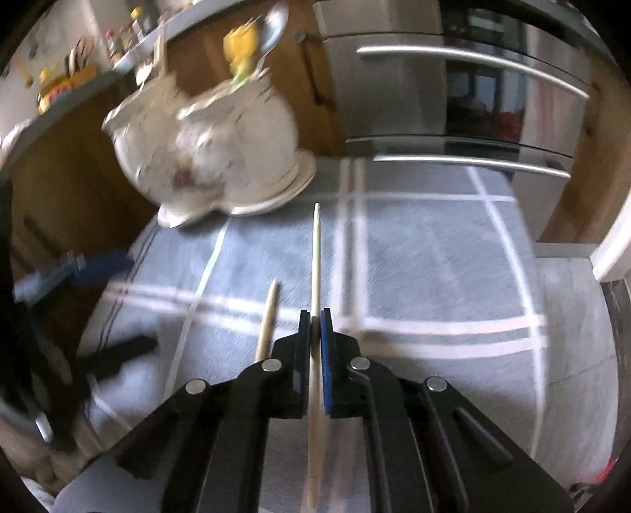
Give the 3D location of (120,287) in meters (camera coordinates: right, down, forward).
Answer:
(-0.228, 0.034, 0.219)

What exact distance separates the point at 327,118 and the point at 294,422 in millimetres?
474

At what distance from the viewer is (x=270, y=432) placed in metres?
0.111

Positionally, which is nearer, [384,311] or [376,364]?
[376,364]

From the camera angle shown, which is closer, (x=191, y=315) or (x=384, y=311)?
(x=384, y=311)

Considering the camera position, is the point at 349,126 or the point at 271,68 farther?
the point at 349,126

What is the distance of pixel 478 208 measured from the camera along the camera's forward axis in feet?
0.551

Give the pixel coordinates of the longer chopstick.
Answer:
[316,253]

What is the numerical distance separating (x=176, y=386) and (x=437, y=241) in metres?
0.218

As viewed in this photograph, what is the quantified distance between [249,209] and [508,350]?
21.7 cm

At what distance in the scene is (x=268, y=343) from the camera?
146 mm

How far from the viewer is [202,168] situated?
168 millimetres

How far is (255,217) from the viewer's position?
0.737 ft

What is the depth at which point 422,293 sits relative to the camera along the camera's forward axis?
0.141 metres

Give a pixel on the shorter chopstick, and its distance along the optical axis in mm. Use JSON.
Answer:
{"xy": [269, 316], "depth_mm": 157}

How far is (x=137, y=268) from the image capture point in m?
0.231

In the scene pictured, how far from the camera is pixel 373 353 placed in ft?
0.418

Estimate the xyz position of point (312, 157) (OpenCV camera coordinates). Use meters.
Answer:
(0.000, -0.098, 0.223)

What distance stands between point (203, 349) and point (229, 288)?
0.052 meters
